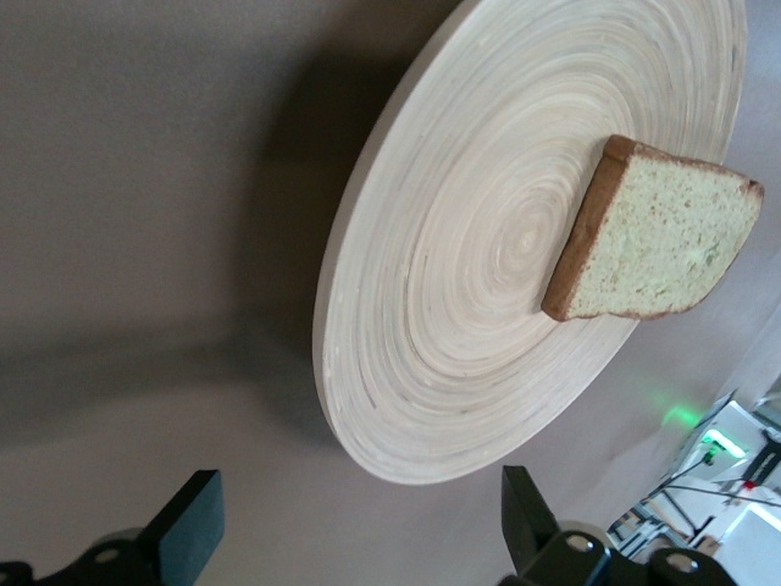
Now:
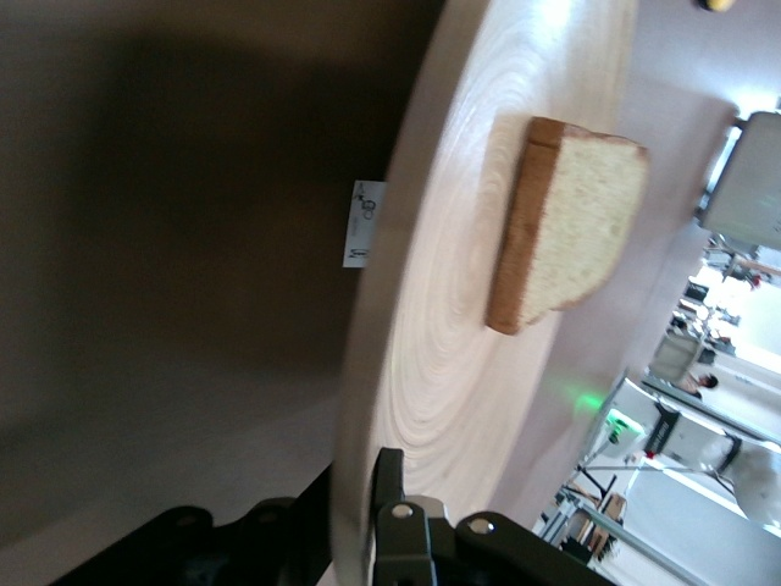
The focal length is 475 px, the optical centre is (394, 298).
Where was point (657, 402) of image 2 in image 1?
[763, 429]
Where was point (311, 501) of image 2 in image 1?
on the gripper
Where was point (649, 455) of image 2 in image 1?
[748, 486]
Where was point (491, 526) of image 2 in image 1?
on the gripper
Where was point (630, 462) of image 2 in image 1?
[724, 489]
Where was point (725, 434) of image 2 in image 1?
out of view
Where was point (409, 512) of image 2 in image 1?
on the gripper
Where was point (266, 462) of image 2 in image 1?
hidden
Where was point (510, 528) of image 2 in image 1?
on the gripper
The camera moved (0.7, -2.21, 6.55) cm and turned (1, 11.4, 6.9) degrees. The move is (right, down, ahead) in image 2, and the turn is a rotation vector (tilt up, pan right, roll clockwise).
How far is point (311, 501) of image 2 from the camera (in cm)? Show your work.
In image 1: it moves with the camera, so can't triangulate
Depth ≈ 12.7 cm
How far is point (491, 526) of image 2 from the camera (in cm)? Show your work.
In image 1: it moves with the camera, so can't triangulate
Depth ≈ 10.8 cm
